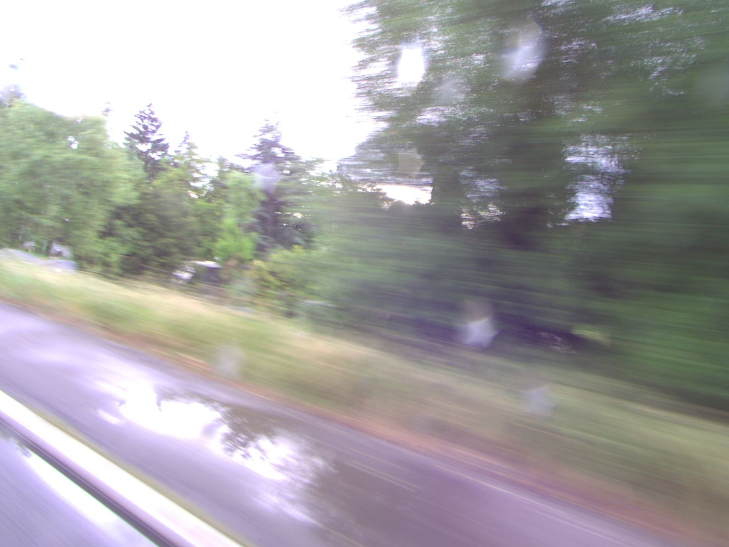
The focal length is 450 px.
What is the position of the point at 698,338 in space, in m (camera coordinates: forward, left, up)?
(3.20, -2.47, -0.46)

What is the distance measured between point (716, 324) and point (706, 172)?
132 cm

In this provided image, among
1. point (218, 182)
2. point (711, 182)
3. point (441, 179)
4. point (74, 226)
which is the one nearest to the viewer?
point (711, 182)

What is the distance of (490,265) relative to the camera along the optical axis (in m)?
5.11

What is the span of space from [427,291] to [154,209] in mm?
16788

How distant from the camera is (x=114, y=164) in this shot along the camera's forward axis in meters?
16.3

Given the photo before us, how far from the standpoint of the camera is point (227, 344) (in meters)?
5.77

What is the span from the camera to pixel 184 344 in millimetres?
6089

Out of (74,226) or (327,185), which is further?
(74,226)

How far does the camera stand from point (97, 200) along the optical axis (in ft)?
53.2

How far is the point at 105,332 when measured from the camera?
735cm

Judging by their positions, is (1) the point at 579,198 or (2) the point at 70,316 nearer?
(1) the point at 579,198

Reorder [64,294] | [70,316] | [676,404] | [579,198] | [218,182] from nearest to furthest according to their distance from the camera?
[676,404] → [579,198] → [64,294] → [70,316] → [218,182]

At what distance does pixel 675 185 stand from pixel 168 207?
19.2m

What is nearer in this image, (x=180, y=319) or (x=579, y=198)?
(x=579, y=198)

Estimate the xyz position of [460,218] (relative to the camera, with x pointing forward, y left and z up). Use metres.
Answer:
(5.62, -1.22, 0.67)

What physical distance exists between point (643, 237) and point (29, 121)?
19.3 m

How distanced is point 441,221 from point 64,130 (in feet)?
56.5

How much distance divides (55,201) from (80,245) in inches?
61.0

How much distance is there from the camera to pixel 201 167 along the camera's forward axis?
2780 centimetres

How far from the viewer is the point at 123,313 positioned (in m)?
7.30

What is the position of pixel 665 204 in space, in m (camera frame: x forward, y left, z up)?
(3.35, -2.31, 0.51)

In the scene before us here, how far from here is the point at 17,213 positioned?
1506 cm
